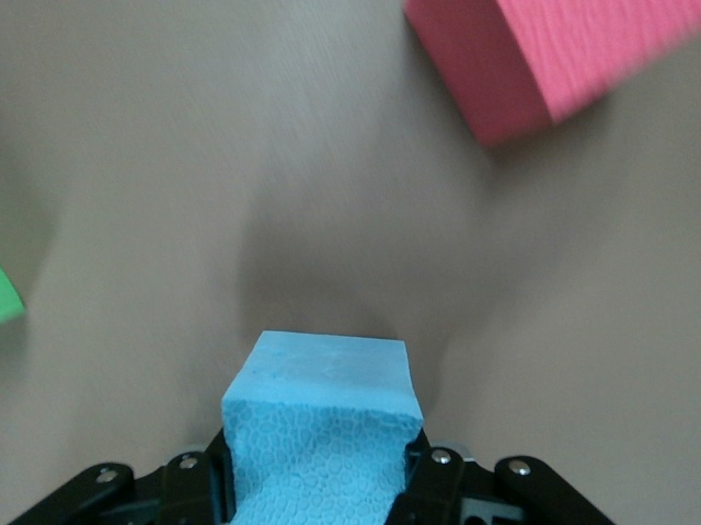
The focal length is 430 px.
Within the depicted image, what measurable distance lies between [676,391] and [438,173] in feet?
0.47

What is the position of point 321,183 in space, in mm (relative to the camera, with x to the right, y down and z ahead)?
(-13, -32, 168)

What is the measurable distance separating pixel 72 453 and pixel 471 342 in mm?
180

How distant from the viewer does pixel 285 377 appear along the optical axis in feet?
0.44

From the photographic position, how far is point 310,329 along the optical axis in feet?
0.58

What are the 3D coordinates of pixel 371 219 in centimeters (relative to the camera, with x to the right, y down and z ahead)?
(0.8, -1.8, 17.1)

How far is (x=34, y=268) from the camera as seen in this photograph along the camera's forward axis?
17.1 cm

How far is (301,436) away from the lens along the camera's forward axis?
0.390ft

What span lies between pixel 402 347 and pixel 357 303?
0.03m

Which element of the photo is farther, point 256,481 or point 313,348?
point 313,348

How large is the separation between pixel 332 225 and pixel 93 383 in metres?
0.12

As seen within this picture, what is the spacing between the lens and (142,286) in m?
0.17

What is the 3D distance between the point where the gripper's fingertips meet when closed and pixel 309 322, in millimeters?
39

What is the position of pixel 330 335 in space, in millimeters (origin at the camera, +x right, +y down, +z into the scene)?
(-10, 30, 178)

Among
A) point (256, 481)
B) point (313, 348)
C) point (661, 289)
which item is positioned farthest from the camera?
point (661, 289)

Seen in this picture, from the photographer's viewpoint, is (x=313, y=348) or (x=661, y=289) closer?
(x=313, y=348)

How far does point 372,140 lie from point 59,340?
0.504 feet

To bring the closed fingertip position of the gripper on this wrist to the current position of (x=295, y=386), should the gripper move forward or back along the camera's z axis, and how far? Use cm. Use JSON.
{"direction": "back", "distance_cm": 3.6}

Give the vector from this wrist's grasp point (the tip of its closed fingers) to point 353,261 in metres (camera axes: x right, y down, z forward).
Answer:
(0.011, -0.061, 0.009)

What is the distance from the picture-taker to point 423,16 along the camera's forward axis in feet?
0.47

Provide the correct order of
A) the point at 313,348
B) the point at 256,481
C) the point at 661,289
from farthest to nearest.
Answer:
the point at 661,289, the point at 313,348, the point at 256,481

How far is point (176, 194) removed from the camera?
16.7cm

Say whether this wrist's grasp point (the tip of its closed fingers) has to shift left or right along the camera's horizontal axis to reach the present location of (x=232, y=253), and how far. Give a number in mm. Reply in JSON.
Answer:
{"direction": "left", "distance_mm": 38}

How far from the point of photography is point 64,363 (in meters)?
0.18

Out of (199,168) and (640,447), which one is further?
(640,447)

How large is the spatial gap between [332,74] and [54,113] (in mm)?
108

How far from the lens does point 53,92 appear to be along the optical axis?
16.0cm
